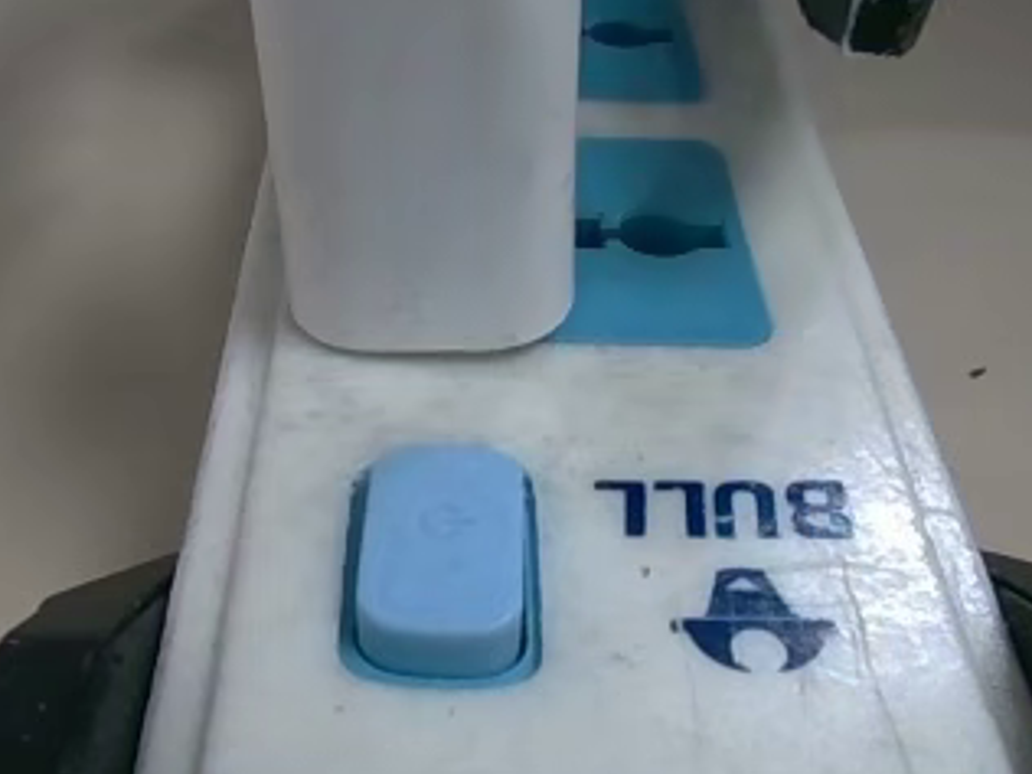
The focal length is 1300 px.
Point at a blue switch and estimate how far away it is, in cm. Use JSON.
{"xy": [439, 566], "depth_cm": 8.4}
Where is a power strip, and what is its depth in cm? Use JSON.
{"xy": [582, 654], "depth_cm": 8.4}
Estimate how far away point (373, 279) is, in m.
0.099
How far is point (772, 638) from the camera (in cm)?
8.5
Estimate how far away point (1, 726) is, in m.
0.074
